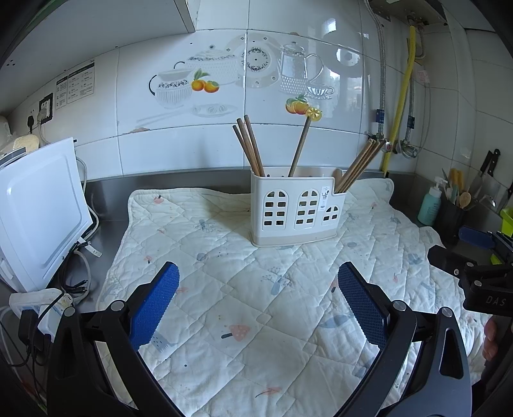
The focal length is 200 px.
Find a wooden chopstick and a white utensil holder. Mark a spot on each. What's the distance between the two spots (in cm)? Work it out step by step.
Wooden chopstick: pixel (301, 141), depth: about 29.0 cm
White utensil holder: pixel (296, 210), depth: about 35.9 cm
Offset across the image: about 10.8 cm
Depth offset = 35.9 - 29.0 = 6.9 cm
Distance = sqrt(offset across the image^2 + depth offset^2) = sqrt(10.8^2 + 6.9^2) = 12.8 cm
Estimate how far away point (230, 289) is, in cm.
28.3
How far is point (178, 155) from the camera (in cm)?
44.4
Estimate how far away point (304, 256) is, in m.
0.360
